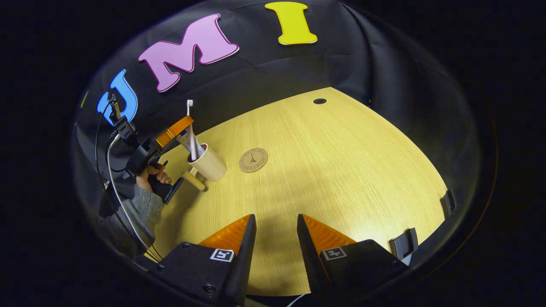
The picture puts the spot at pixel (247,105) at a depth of 57.9cm.
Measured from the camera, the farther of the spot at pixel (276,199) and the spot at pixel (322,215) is the spot at pixel (276,199).
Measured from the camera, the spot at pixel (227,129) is 57.9cm away.
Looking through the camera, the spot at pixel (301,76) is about 49.9cm away.
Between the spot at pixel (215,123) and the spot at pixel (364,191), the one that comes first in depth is the spot at pixel (364,191).
